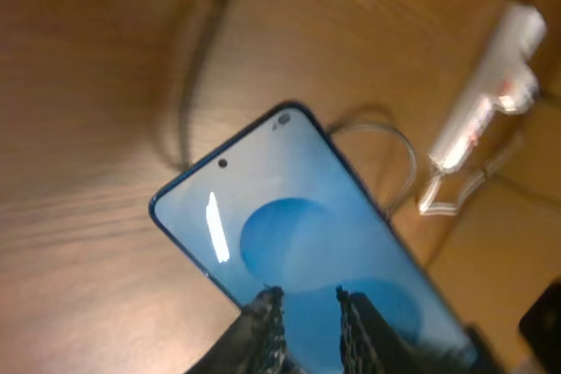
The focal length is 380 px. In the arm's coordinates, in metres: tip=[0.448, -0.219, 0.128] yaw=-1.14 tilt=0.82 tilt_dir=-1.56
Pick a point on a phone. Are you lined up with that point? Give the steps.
Phone: pixel (268, 212)
Going straight down, the gripper lands at: (101, 97)
Offset right in the picture ~ 0.024 m
Offset up in the picture ~ -0.025 m
Picture right, in the arm's axes = (cos(yaw), sin(yaw)) = (cos(-1.14), sin(-1.14)) = (0.418, -0.909)
Picture up, in the arm's axes = (-sin(yaw), cos(yaw)) = (0.909, 0.418)
Move = offset right * picture right + offset up * picture up = 0.024 * (0.418, -0.909) + (-0.025) * (0.909, 0.418) = (-0.013, -0.032) m
Target = tip + move = (0.448, -0.219) + (-0.013, -0.032) = (0.435, -0.251) m
Length of the move = sqrt((-0.013)**2 + (-0.032)**2) = 0.035 m
Lined up (within 0.02 m)? 0.035 >= 0.02, so no
